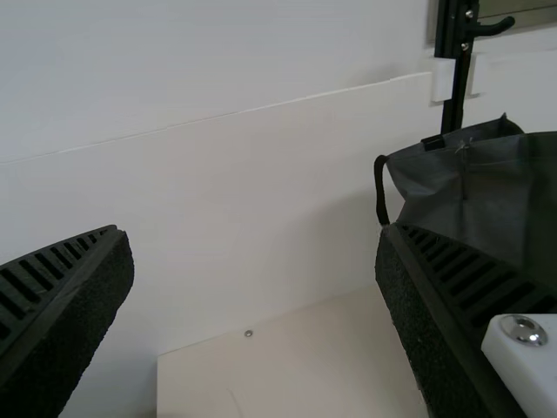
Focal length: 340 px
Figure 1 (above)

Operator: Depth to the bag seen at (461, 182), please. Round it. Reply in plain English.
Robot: Looking through the camera, the bag seen at (461, 182) is about 0.36 m away.
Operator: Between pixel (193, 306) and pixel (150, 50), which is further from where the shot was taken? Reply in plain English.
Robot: Of pixel (150, 50) and pixel (193, 306), the camera is farther from pixel (193, 306).
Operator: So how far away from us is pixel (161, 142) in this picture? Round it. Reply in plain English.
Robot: The camera sees pixel (161, 142) at a depth of 0.45 m.
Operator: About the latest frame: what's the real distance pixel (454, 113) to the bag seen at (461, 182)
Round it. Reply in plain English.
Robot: The estimated distance from the bag seen at (461, 182) to pixel (454, 113) is 0.23 m.
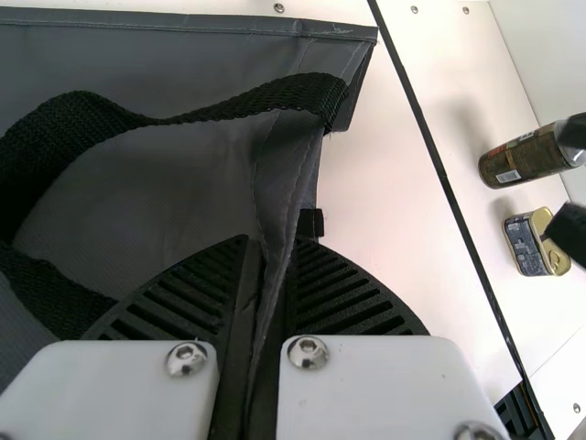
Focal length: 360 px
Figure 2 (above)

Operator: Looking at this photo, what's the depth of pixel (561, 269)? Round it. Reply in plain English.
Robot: Pixel (561, 269) appears at a camera distance of 0.53 m.
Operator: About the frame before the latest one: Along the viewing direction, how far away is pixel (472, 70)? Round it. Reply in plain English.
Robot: Looking through the camera, pixel (472, 70) is about 0.54 m away.
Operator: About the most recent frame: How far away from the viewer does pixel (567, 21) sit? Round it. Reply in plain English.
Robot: Looking through the camera, pixel (567, 21) is about 0.61 m away.
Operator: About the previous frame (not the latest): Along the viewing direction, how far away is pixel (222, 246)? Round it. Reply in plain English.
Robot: Seen from the camera, pixel (222, 246) lies at a depth of 0.55 m.
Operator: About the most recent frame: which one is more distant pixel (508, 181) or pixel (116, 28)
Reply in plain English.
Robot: Comparing how far pixel (508, 181) and pixel (116, 28) are from the camera, the farther is pixel (508, 181).
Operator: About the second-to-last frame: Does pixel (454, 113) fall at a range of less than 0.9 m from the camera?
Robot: yes
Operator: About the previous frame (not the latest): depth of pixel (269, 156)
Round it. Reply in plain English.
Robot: In camera coordinates, pixel (269, 156) has a depth of 0.51 m.
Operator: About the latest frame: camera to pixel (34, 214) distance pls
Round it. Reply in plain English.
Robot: The distance between the lens and pixel (34, 214) is 0.26 m.
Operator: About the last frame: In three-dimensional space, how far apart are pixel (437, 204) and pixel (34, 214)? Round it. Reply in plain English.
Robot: Going straight from pixel (437, 204) to pixel (34, 214) covers 0.47 m.
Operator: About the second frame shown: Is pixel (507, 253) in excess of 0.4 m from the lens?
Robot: yes
